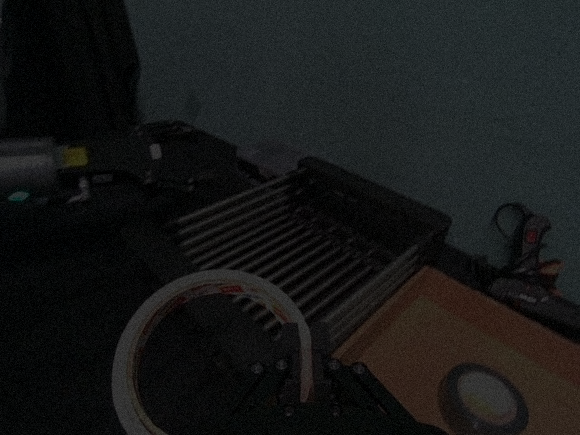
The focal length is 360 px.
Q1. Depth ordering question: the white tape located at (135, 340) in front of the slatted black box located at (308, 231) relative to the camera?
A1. Yep.

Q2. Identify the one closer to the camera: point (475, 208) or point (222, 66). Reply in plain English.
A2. Going with point (475, 208).

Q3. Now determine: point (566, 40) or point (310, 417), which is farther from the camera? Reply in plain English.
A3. Point (566, 40) is more distant.

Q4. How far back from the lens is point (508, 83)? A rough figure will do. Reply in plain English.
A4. 37 cm or so.

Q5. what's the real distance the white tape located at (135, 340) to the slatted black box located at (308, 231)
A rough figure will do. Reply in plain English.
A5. Around 32 cm.

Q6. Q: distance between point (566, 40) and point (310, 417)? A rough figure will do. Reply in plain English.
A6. roughly 40 cm

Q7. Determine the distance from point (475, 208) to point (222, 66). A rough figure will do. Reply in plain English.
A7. The distance is about 53 cm.

